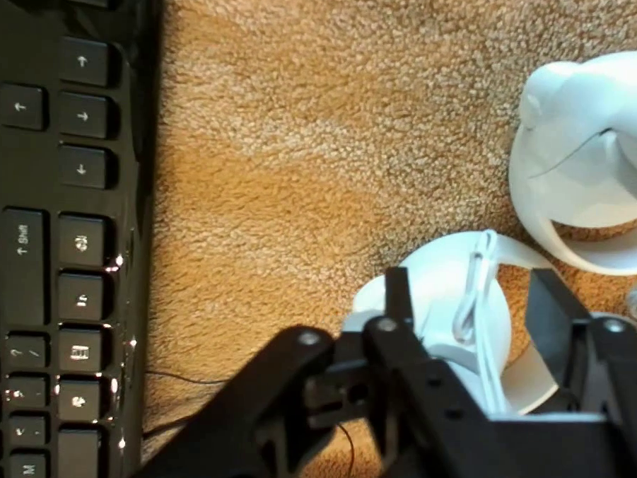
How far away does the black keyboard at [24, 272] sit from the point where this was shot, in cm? 21.5 centimeters
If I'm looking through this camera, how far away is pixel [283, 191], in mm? 229 millimeters
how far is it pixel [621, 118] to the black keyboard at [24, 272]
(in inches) 8.8 inches
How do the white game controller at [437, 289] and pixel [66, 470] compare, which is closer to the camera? the white game controller at [437, 289]
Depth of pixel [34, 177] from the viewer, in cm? 20.6 centimeters
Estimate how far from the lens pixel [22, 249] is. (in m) 0.212 meters
